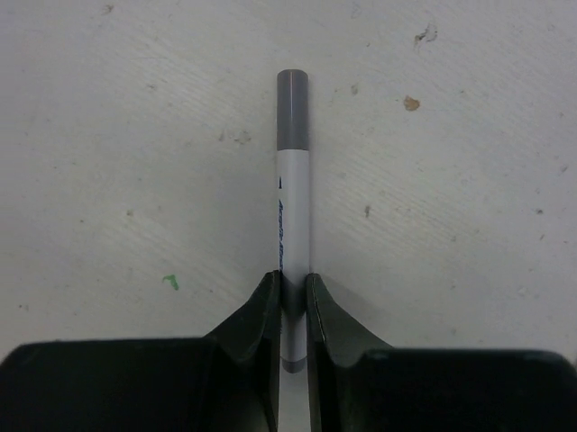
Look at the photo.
(1) How wide is the grey pen cap where the fingers would close on it?
Solution: roughly 12 millimetres
(2) What is the longest dimension of the grey pen cap?
Solution: It comes to about 30 millimetres.
